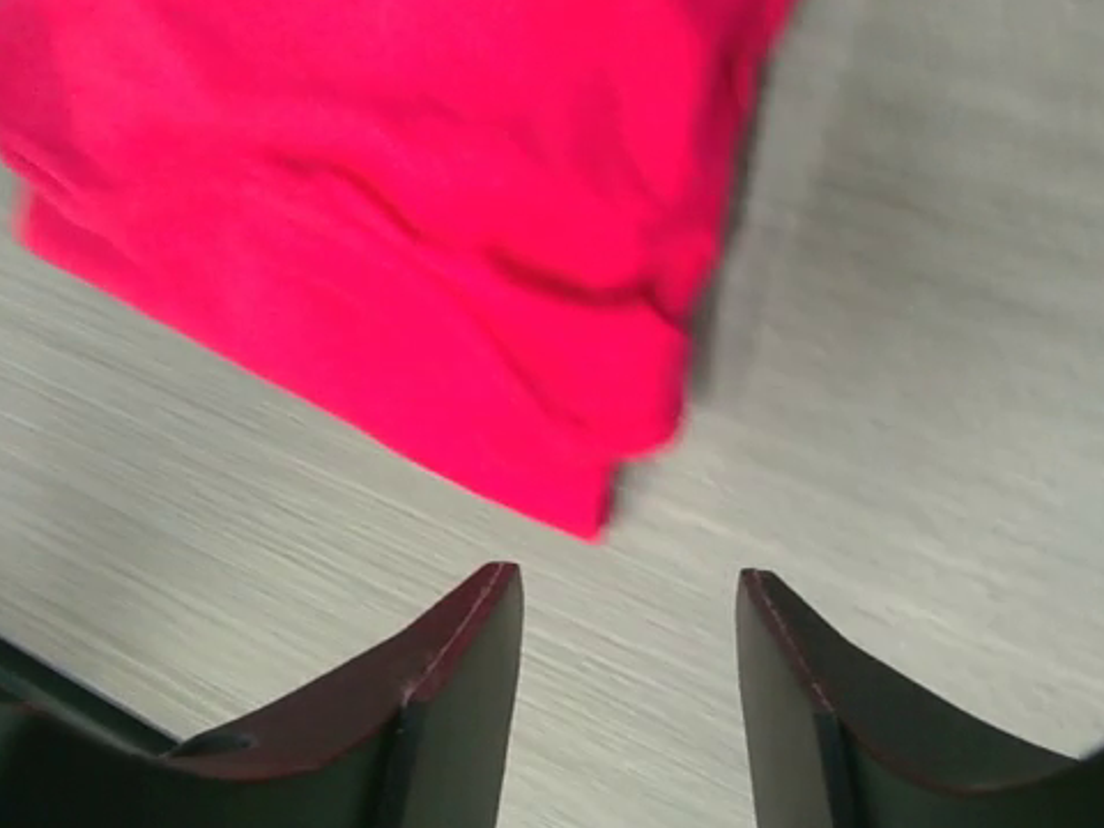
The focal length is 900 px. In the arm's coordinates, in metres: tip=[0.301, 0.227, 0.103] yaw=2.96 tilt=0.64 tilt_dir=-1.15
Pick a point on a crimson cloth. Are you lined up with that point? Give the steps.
Crimson cloth: at (410, 162)
Going straight down, the gripper lands at: (768, 425)
Offset right in the image ≈ -0.086 m
Offset up in the image ≈ 0.062 m
Image right, in the arm's axes = (cos(yaw), sin(yaw)) = (cos(2.96), sin(2.96)) = (-0.984, 0.181)
Image up, in the arm's axes = (-sin(yaw), cos(yaw)) = (-0.181, -0.984)
Move = offset right × image right + offset up × image up = -0.086 × (-0.984, 0.181) + 0.062 × (-0.181, -0.984) = (0.073, -0.077) m
New position = tip + move = (0.301, 0.227) + (0.073, -0.077) = (0.374, 0.150) m
Distance to move = √(0.073² + (-0.077)²) = 0.106 m
Lined up (within 0.02 m)? 0.106 ≥ 0.02, so no
